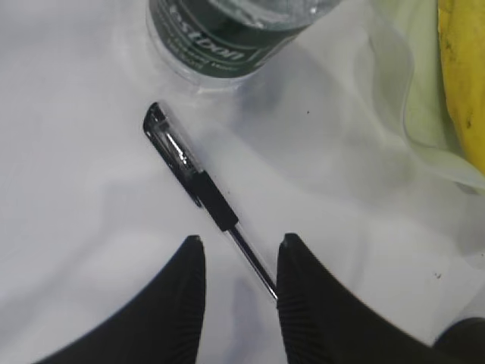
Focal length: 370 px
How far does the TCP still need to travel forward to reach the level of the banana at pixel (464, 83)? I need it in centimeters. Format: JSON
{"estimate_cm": 10}

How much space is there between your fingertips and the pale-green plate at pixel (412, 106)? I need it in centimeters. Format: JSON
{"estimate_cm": 16}

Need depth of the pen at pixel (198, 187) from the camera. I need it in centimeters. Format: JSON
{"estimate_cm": 18}

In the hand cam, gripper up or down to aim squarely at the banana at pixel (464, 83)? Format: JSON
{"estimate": "up"}

